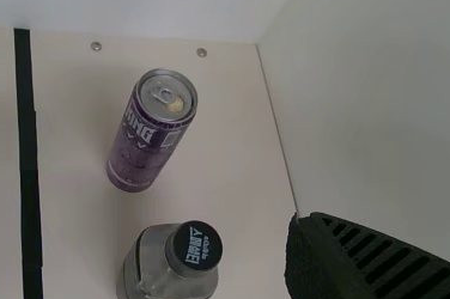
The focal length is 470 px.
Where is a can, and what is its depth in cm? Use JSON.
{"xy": [160, 111], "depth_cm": 39.4}
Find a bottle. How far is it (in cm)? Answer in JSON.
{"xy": [168, 275], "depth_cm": 35.6}
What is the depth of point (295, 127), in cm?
57.9
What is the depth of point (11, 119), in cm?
51.9
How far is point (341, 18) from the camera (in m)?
0.491
